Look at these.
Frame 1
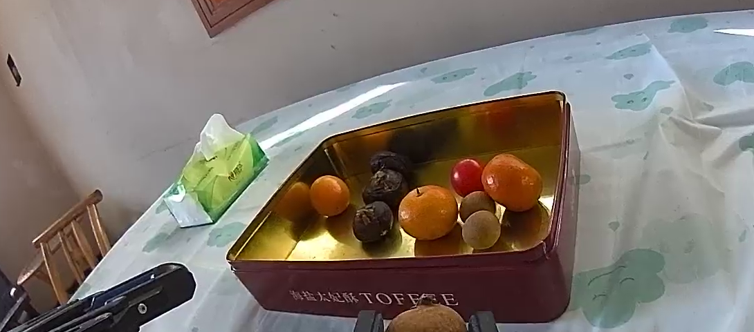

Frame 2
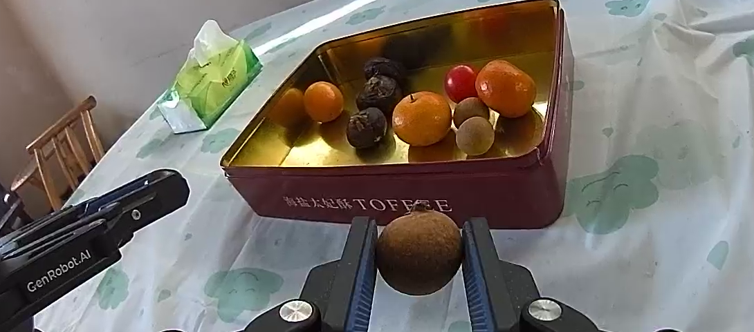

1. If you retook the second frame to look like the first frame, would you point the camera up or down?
up
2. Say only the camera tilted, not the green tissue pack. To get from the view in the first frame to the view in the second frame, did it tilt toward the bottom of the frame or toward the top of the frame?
toward the bottom of the frame
